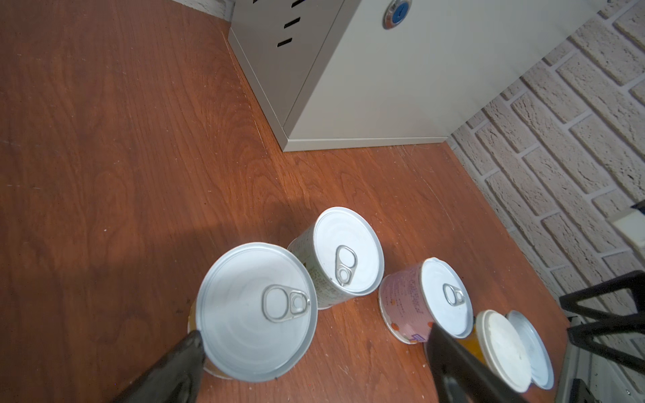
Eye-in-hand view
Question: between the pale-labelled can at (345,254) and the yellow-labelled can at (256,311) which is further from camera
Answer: the pale-labelled can

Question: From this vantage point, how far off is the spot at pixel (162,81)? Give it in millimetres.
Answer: 256 millimetres

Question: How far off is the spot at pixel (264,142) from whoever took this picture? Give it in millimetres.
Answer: 291 millimetres

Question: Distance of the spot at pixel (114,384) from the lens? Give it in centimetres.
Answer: 13.5 centimetres

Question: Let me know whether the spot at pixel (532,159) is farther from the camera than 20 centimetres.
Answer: yes

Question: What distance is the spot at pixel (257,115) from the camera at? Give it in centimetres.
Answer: 30.8 centimetres

